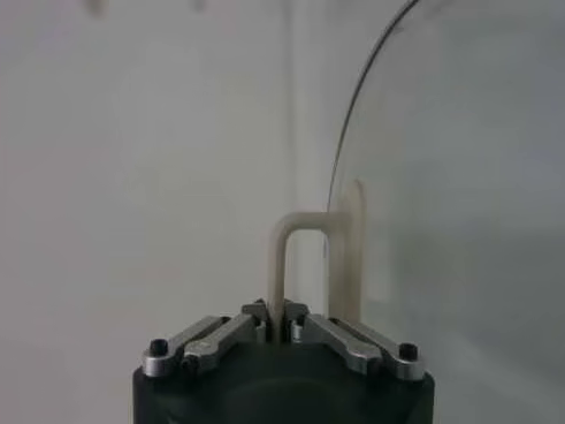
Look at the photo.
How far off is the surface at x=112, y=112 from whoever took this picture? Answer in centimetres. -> Maybe 48.7 centimetres.
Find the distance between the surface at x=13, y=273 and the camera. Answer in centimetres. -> Estimated at 47.6 centimetres.
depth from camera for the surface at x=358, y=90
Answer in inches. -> Close to 13.0 inches.
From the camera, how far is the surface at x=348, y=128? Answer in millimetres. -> The camera is 356 millimetres from the surface at x=348, y=128.
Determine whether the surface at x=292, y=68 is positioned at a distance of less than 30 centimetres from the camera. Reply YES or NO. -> NO
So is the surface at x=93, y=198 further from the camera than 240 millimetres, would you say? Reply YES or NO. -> YES
